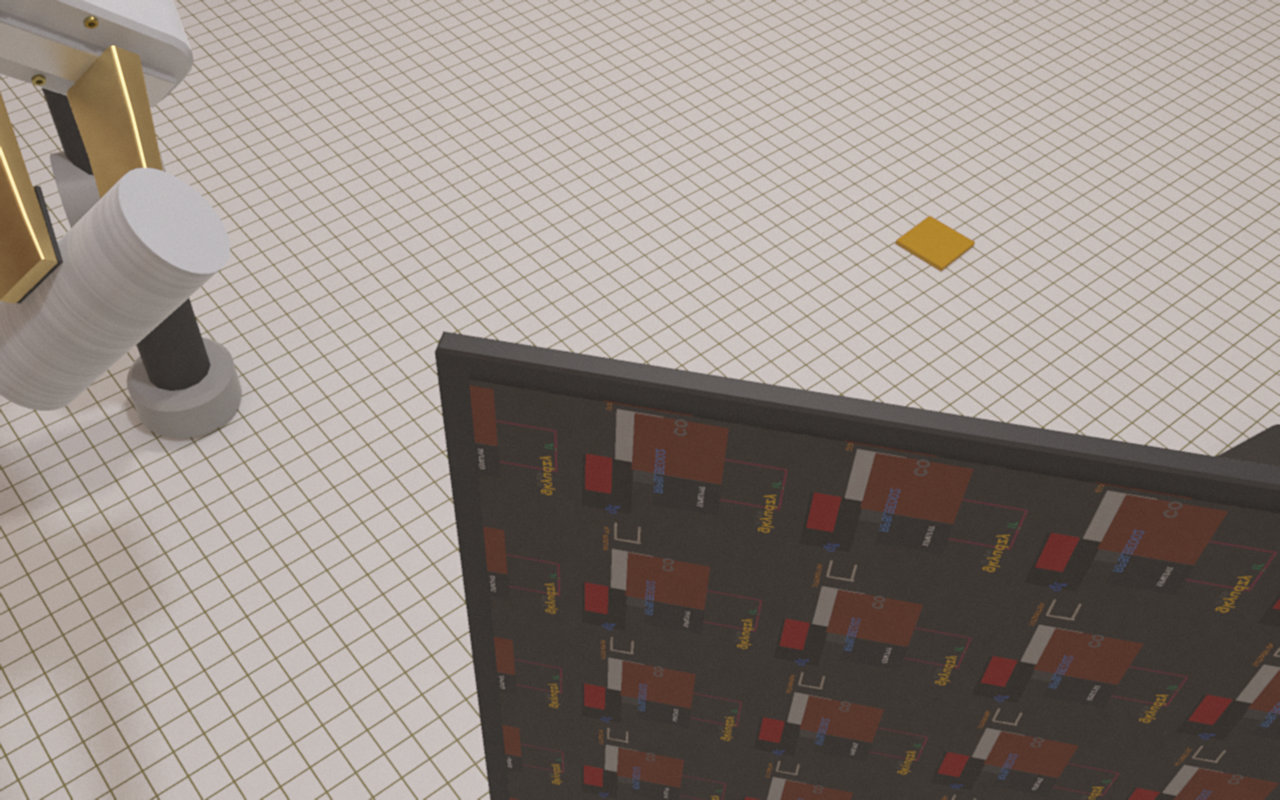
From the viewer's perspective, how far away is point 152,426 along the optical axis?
32.96 inches

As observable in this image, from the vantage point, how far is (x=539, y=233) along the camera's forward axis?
100.0 cm

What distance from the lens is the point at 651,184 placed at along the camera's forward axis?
104.7 cm

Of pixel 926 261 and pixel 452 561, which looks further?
pixel 926 261

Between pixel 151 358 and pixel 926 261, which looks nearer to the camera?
pixel 151 358

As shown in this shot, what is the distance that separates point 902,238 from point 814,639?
2.175ft

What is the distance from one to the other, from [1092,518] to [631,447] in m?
0.123

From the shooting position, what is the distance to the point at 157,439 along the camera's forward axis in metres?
0.844

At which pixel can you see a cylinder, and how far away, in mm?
(109,287), 372 mm

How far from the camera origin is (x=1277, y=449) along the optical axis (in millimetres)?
863

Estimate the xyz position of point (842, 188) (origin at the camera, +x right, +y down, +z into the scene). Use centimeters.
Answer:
(17.0, -17.8, 105.2)

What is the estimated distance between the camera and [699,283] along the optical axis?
3.173 feet

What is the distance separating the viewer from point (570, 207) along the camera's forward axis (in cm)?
102.3

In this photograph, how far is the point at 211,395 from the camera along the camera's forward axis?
829 mm

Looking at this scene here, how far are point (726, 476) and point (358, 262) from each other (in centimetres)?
68.4

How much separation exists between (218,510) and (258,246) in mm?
258

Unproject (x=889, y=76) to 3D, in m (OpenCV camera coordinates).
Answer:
(0.233, -0.302, 1.167)

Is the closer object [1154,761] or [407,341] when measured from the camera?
[1154,761]
